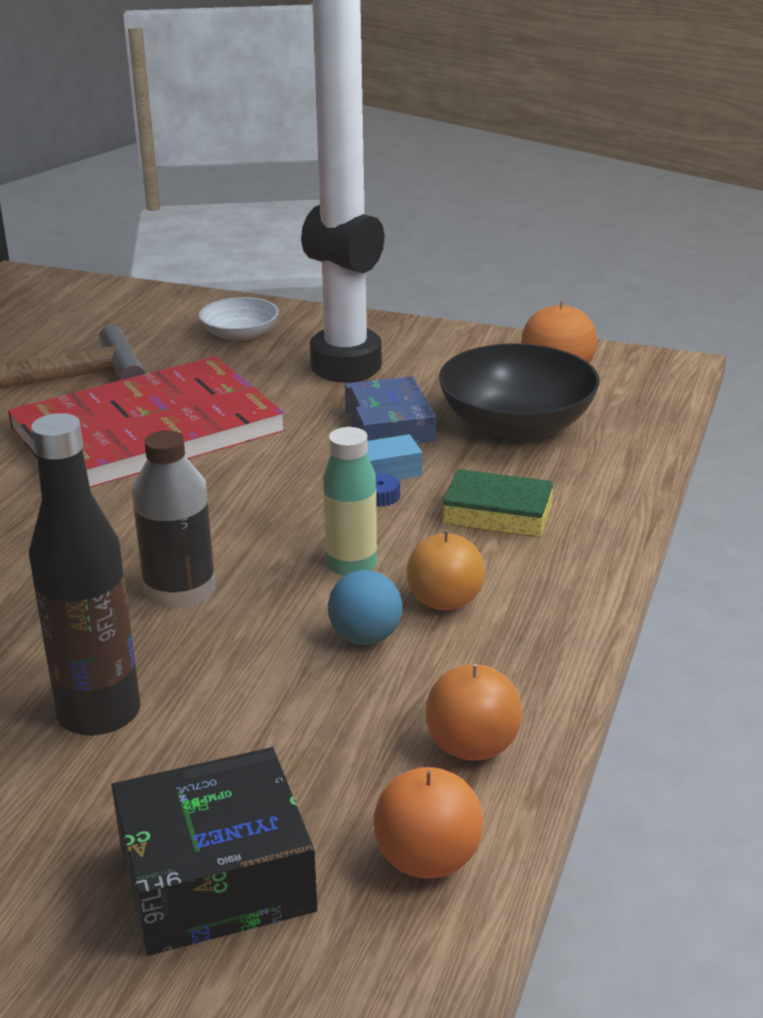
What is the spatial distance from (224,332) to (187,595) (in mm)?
487

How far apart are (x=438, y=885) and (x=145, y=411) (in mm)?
654

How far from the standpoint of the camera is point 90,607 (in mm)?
915

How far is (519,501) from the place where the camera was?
3.883 feet

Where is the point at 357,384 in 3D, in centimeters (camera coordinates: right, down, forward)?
(-2.4, -12.4, 137.4)

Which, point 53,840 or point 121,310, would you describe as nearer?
point 53,840

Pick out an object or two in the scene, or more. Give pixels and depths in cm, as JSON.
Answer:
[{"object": "block", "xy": [395, 456], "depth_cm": 125.6}, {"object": "ball", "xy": [365, 607], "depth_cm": 102.0}]

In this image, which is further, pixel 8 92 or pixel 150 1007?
pixel 8 92

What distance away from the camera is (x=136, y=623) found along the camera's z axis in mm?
1082

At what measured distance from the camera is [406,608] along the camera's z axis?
1095mm

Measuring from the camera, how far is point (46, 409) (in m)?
1.353

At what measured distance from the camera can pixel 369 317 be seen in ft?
5.199

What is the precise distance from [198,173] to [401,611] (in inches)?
146.05

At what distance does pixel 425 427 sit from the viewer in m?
1.319

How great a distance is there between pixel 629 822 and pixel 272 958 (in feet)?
4.115

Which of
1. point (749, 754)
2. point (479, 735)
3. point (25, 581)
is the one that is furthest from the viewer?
point (749, 754)

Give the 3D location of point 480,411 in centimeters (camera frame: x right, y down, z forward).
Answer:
(9.2, -9.1, 128.0)

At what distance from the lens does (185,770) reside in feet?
2.819
